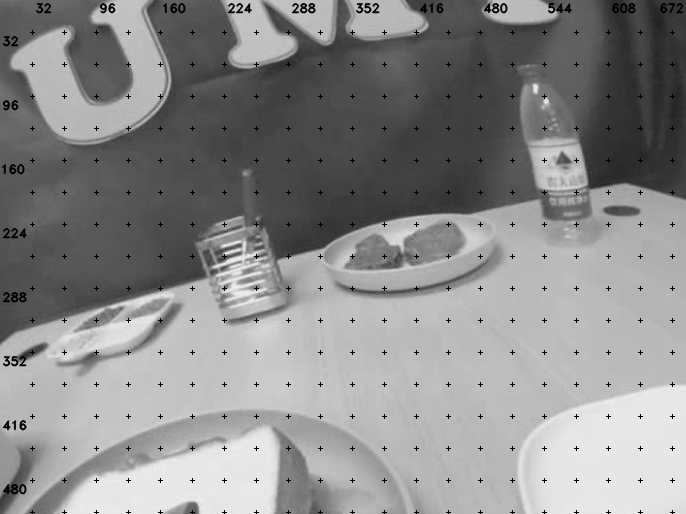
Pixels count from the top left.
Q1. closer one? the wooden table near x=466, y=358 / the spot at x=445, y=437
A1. The nearer one is the spot at x=445, y=437.

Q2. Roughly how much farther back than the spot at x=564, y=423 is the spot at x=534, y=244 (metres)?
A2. Looks like 0.328 m.

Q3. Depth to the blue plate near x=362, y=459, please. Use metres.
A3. 0.187 m or so.

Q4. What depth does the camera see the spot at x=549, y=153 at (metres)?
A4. The spot at x=549, y=153 sits about 0.470 m away.

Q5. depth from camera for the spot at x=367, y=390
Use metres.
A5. Looks like 0.300 m.

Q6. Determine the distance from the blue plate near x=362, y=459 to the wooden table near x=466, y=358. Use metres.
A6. Best guess: 0.152 m.

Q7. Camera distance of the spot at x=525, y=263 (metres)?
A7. Roughly 0.471 m.

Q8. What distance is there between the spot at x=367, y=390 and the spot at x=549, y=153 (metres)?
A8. It comes to 0.369 m.

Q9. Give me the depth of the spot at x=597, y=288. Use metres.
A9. The depth is 0.372 m.

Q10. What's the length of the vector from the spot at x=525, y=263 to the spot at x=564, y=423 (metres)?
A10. It's about 0.294 m.

